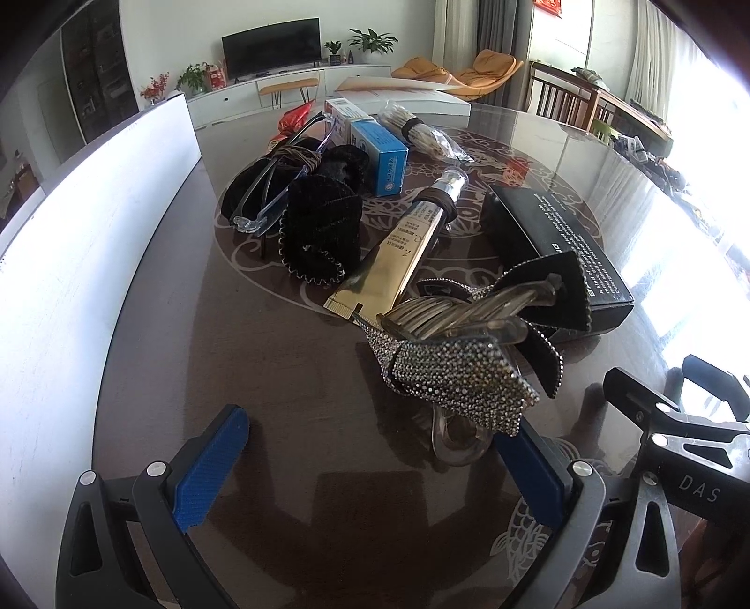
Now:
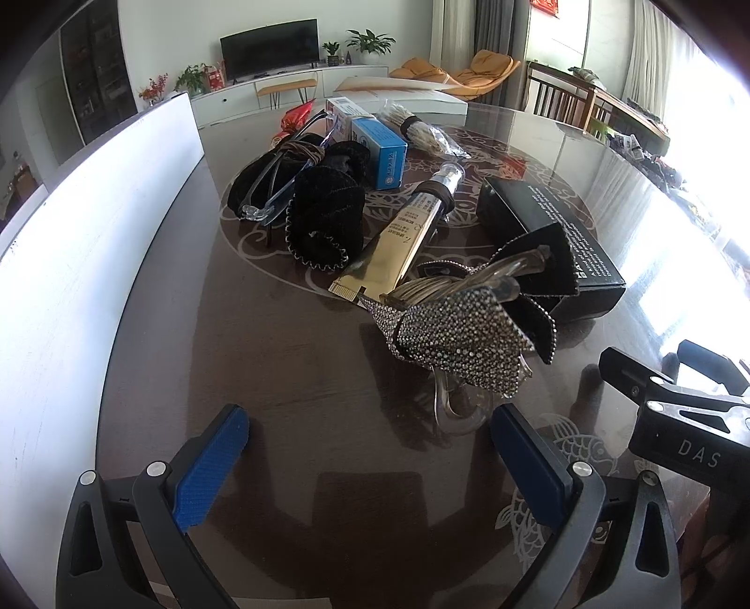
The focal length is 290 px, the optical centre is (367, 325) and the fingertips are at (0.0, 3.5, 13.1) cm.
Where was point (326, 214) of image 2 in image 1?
[320, 228]
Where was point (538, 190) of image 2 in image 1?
[545, 199]
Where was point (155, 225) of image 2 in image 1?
[150, 231]
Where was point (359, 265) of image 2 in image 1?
[356, 280]
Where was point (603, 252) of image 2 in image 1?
[610, 264]
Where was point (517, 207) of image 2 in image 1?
[522, 217]
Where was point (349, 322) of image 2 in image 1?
[346, 338]
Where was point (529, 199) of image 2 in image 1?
[536, 209]
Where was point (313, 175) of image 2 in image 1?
[307, 184]
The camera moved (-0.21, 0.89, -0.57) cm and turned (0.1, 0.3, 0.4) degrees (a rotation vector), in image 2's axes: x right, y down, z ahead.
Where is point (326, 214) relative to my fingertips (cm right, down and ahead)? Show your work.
In image 1: (320, 228)
Lens distortion: too large to triangulate
Depth ≈ 13.4 cm
Right of the camera ≈ -2.0 cm
Down from the camera ≈ -5.5 cm
From the fingertips = (right, down, depth) − fingertips = (-2.0, -5.5, 13.4) − (0.0, 3.5, 13.1) = (-2.0, -9.0, 0.3) cm
Between the fingers? no
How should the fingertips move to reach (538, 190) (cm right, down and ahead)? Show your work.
In image 1: (545, 199)
Lens distortion: too large to triangulate
Depth ≈ 16.0 cm
Right of the camera ≈ 12.0 cm
Down from the camera ≈ -9.4 cm
From the fingertips = (right, down, depth) − fingertips = (12.0, -9.4, 16.0) − (0.0, 3.5, 13.1) = (12.0, -12.9, 2.9) cm
Between the fingers? no
